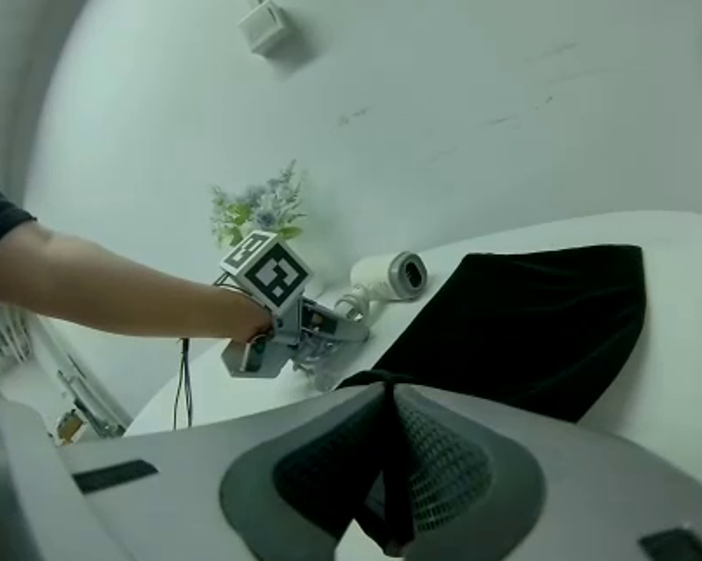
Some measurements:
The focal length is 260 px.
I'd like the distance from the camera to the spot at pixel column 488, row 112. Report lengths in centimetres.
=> 39.3 centimetres
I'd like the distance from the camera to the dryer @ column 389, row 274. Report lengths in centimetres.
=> 37.7 centimetres
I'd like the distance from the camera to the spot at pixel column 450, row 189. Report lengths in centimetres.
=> 48.4 centimetres
